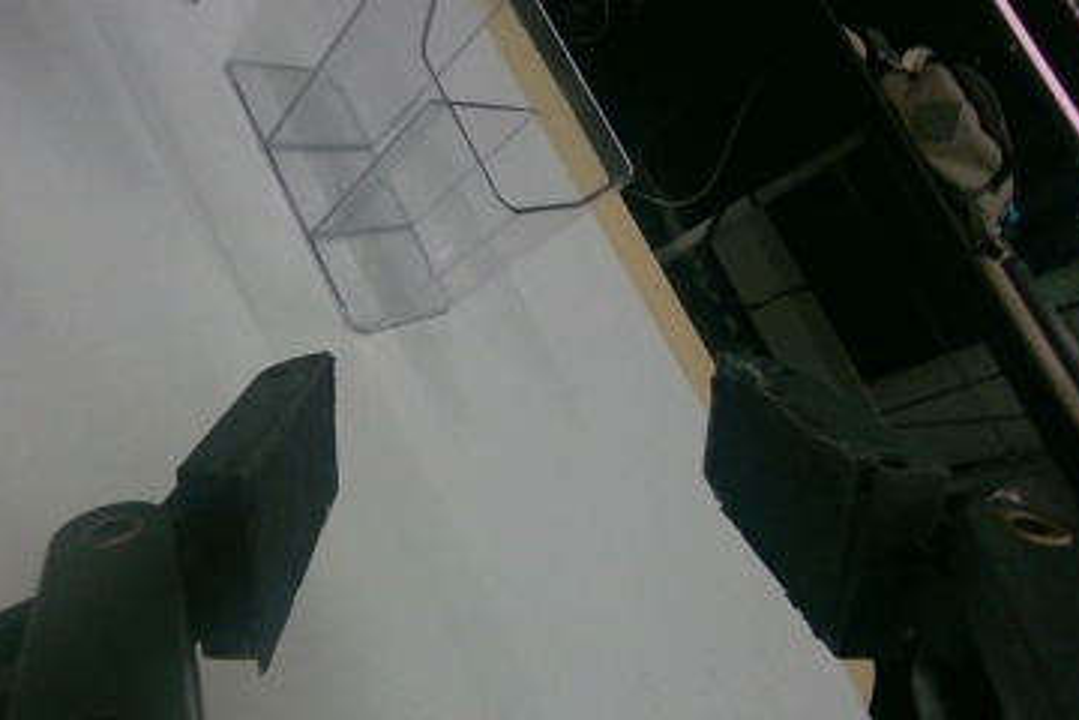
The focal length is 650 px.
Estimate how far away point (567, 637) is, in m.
0.253
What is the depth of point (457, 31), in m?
0.243
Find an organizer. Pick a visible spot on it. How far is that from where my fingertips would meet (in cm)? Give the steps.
Where the fingertips would meet: at (514, 397), depth ~ 11.2 cm
Organizer: at (439, 160), depth ~ 19.8 cm
Ahead = object depth - fingertip depth = 19.8 - 11.2 = 8.6 cm
Right of the fingertips ~ -1.6 cm
Down from the fingertips ~ -6.7 cm
Total distance = sqrt(ahead**2 + right**2 + down**2) = sqrt(8.6**2 + (-1.6)**2 + (-6.7)**2) = 11.0 cm
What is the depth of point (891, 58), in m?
1.078
